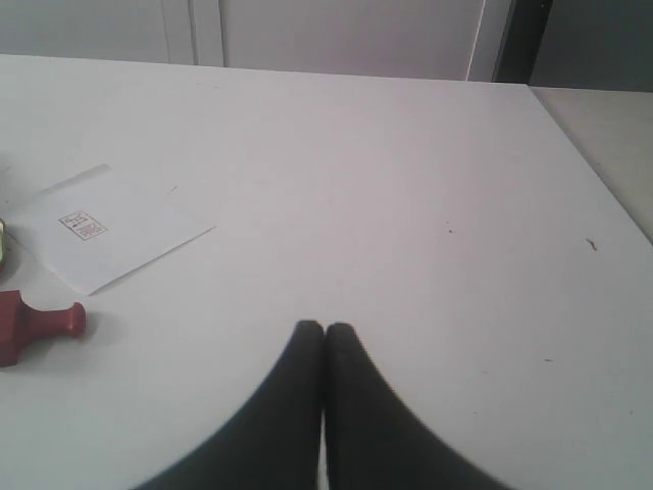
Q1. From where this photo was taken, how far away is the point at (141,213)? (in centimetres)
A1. ~42.7 centimetres.

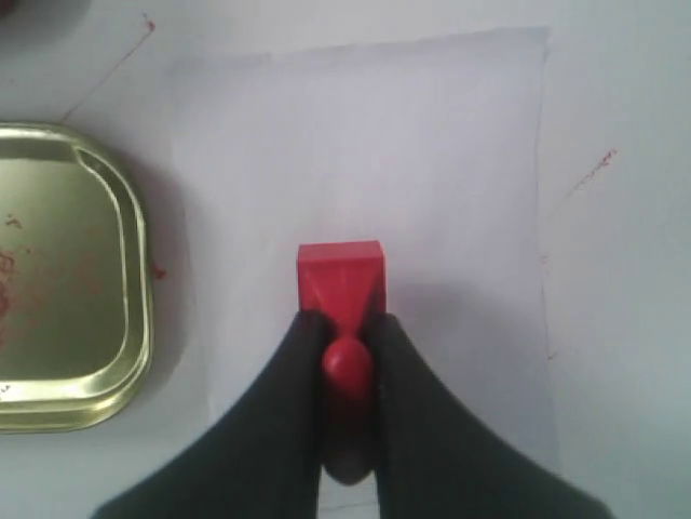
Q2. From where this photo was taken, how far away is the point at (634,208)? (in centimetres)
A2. ~16.3 centimetres.

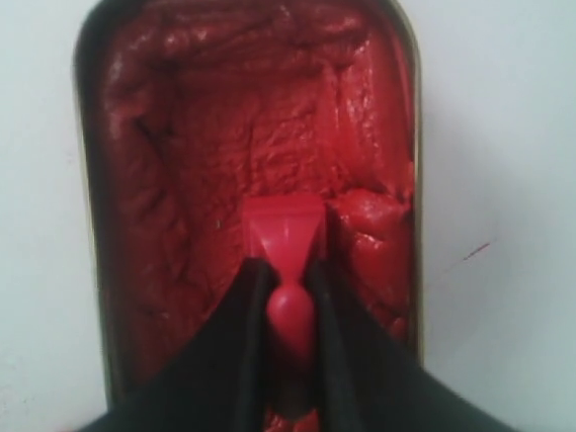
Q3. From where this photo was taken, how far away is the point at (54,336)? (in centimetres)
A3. ~16.0 centimetres.

